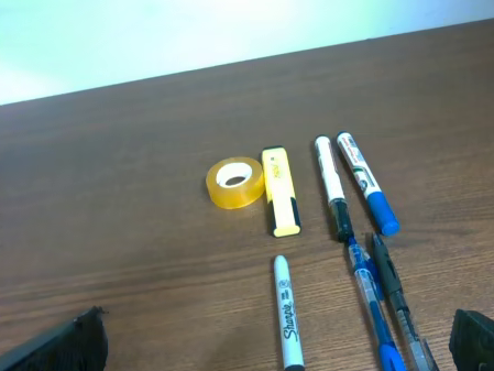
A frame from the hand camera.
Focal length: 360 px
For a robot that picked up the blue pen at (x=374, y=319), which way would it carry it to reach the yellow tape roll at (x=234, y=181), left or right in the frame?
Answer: left
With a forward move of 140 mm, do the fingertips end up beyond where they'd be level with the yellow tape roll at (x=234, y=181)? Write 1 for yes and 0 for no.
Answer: 0
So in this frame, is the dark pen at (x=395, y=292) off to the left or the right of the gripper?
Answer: right
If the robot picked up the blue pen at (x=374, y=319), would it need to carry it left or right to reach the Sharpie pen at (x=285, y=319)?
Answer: left
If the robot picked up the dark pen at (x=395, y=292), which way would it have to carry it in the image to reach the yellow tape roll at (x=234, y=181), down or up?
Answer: up
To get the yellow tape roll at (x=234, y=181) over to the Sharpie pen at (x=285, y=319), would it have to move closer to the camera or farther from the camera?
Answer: closer
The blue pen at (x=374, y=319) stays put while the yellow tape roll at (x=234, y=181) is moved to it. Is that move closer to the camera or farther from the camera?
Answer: closer
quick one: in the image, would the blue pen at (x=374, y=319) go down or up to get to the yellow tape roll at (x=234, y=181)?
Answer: up
